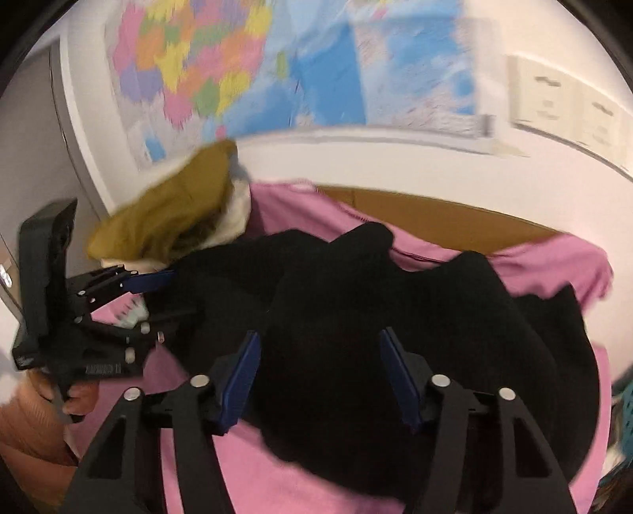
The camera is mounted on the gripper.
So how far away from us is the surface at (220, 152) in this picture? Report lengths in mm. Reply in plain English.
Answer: Looks like 347 mm.
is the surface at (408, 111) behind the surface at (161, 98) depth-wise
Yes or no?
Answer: No.
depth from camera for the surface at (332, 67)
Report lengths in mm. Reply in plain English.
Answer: It's 216 mm away.
